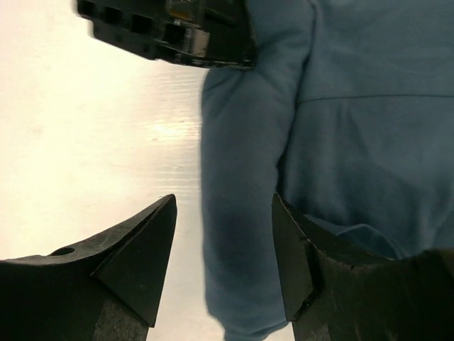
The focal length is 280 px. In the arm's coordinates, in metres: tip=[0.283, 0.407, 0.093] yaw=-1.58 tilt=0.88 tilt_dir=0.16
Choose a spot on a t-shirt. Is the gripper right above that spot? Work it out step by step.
T-shirt: pixel (241, 235)
Going straight down, the gripper lands at: (237, 195)
Error right in the image ≈ 0.003 m
Error up in the image ≈ -0.026 m
Image right, in the arm's axes = (cos(yaw), sin(yaw)) = (cos(-1.58), sin(-1.58)) = (-0.009, -1.000)
Image up, in the arm's axes = (-sin(yaw), cos(yaw)) = (1.000, -0.009)
Move = error right × image right + error up × image up = 0.003 × (-0.009, -1.000) + (-0.026) × (1.000, -0.009) = (-0.026, -0.003) m
New position = tip + move = (0.283, 0.407) + (-0.026, -0.003) = (0.257, 0.404) m
Distance to move = √((-0.026)² + (-0.003)²) = 0.026 m
Lined up (within 0.02 m)? 0.026 ≥ 0.02, so no
